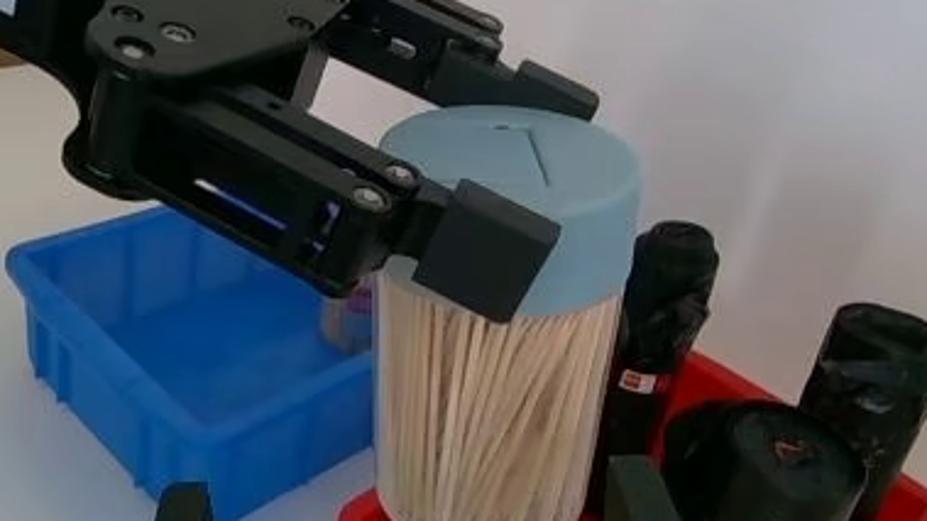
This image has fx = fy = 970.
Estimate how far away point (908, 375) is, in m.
0.370
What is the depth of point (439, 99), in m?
0.208
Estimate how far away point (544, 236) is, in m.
0.149
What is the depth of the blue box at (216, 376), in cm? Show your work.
True size: about 17.9 cm
Edge pixels: (81, 231), (310, 476)
Size in pixels = sqrt((310 - 81)^2 + (476 - 231)^2) = 335 px
Depth = focal length * true size / size in pixels = 970 * 17.9 / 335 = 51.8 cm
